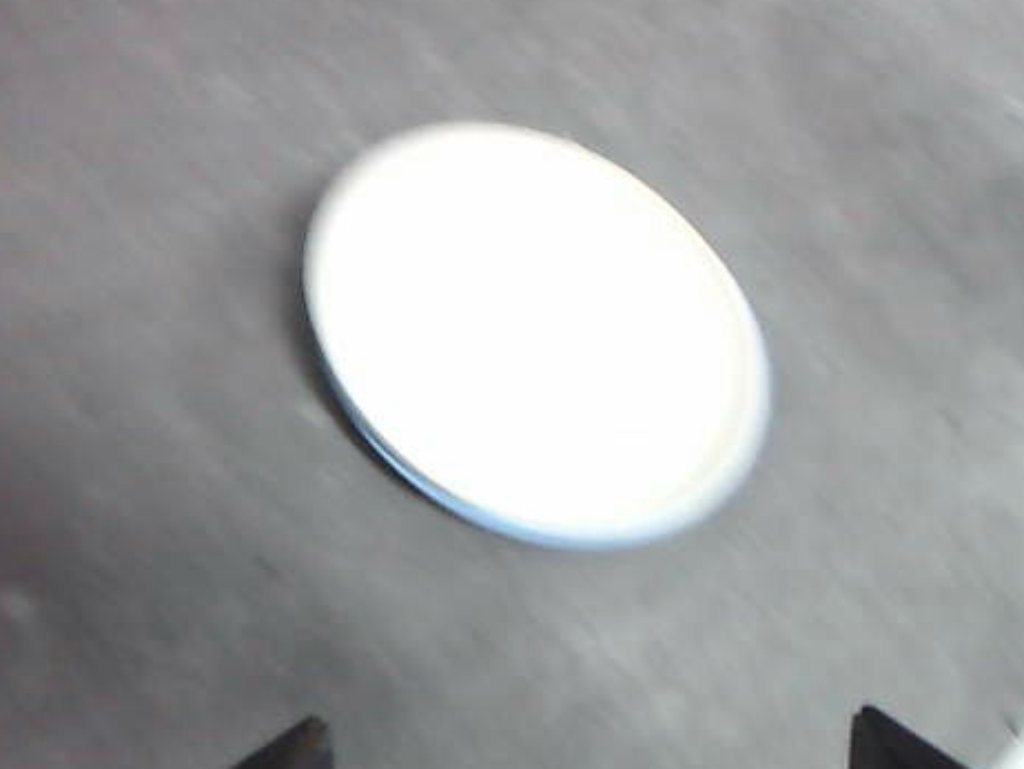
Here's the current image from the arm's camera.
- the white plate width (real) (millimeters): 216
